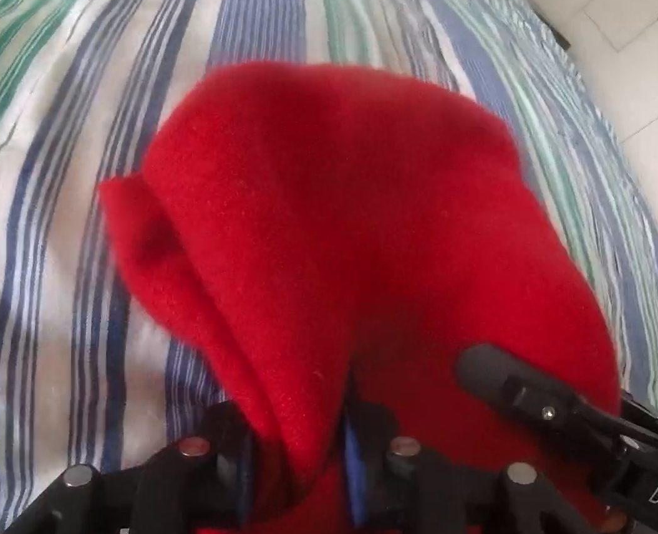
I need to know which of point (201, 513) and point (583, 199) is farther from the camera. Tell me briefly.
It's point (583, 199).
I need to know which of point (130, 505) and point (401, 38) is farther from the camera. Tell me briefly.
It's point (401, 38).
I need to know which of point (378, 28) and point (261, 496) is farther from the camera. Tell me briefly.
It's point (378, 28).
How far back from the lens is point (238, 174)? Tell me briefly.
Approximately 3.6 in.
